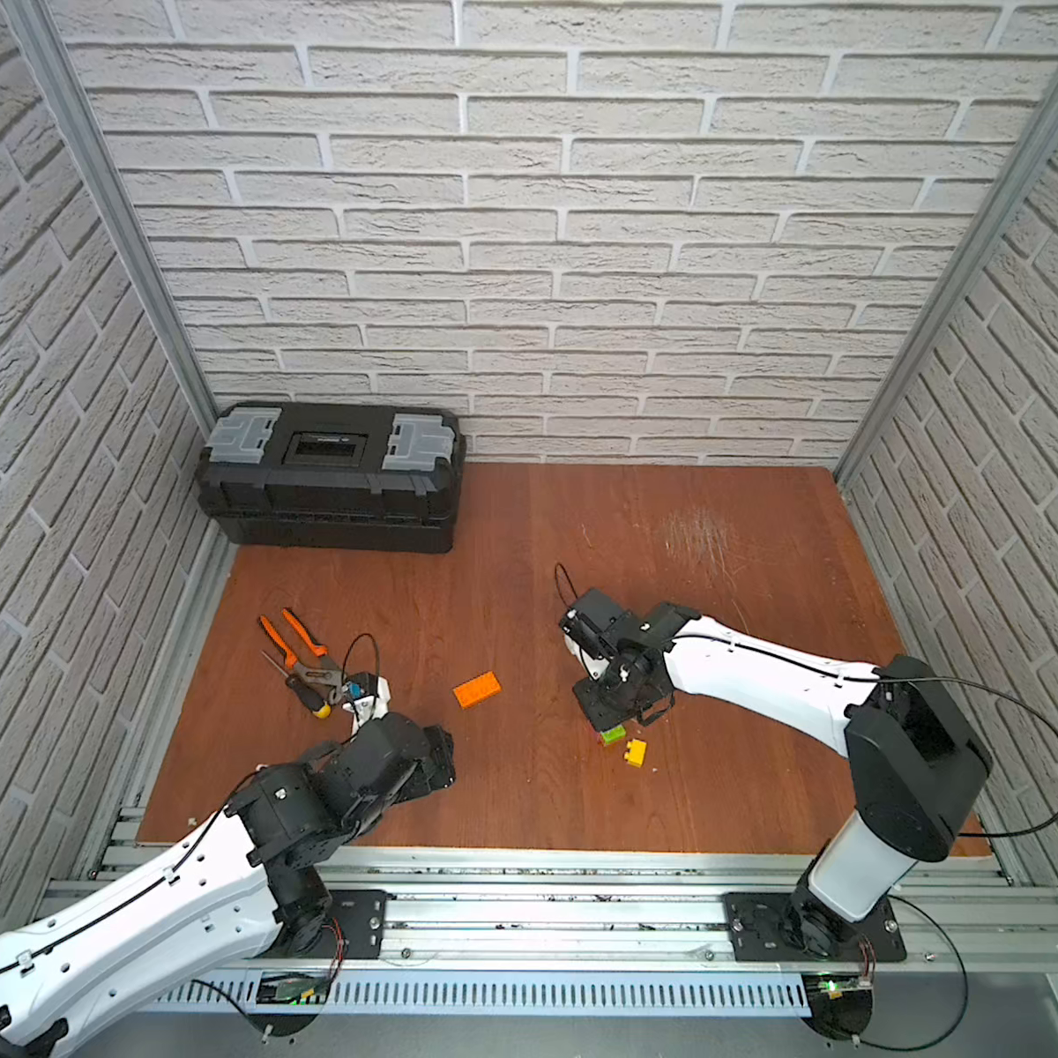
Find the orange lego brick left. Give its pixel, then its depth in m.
(485, 685), 0.947 m
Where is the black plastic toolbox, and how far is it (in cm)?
(336, 475), 98.4 cm
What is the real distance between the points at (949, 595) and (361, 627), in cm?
90.8
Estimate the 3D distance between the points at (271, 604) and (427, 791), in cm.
49.5
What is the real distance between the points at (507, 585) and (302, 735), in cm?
39.0
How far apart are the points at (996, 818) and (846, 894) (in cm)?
44.3
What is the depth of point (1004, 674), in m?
0.865
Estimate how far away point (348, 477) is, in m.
0.986
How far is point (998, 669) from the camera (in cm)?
87.4
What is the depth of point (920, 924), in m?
0.771
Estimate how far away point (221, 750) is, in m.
0.895
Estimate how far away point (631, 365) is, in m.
1.090
